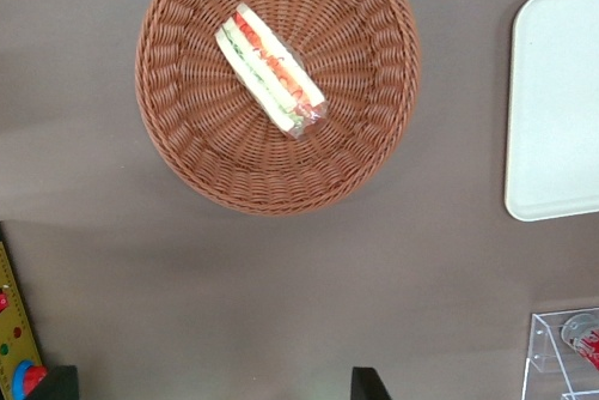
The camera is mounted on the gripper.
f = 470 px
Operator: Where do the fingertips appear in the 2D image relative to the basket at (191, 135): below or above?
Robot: below
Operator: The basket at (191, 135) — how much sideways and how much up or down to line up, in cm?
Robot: 5.6 left, 9.2 up
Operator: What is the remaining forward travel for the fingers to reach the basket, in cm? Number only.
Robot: 39.2
